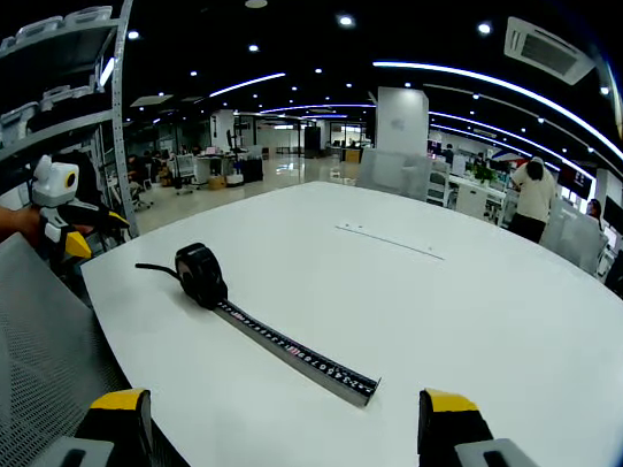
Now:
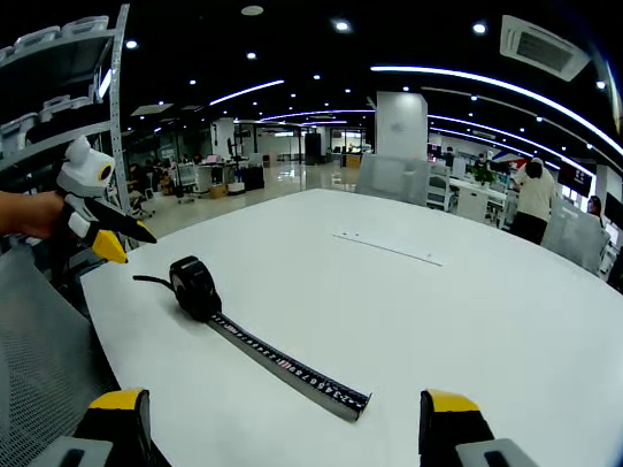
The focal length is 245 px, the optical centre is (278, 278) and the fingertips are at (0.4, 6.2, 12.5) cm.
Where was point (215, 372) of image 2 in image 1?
[222, 358]
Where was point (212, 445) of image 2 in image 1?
[219, 432]
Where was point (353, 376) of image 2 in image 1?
[360, 363]
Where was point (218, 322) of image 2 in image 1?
[225, 309]
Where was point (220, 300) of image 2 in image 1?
[226, 288]
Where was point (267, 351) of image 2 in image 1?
[275, 337]
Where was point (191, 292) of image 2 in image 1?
[197, 279]
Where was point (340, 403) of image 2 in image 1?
[350, 388]
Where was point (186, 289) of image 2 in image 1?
[193, 276]
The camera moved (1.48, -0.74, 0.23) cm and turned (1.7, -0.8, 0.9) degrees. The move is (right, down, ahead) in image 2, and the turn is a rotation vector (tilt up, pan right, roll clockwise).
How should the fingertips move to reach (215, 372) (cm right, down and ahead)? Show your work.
Same point in image 1: (222, 358)
Lens distortion: too large to triangulate
Estimated depth ≈ 27.0 cm
Right of the camera ≈ -7.5 cm
Down from the camera ≈ 11.1 cm
From the fingertips = (right, down, depth) - fingertips = (-7.5, 11.1, 27.0) - (0.4, 6.2, 12.5) = (-7.9, 4.9, 14.5) cm
Between the fingers? no
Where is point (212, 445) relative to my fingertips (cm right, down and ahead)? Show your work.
Same point in image 1: (219, 432)
Lens distortion: too large to triangulate
Estimated depth ≈ 18.8 cm
Right of the camera ≈ -6.3 cm
Down from the camera ≈ 15.9 cm
From the fingertips = (right, down, depth) - fingertips = (-6.3, 15.9, 18.8) - (0.4, 6.2, 12.5) = (-6.7, 9.7, 6.3) cm
Between the fingers? no
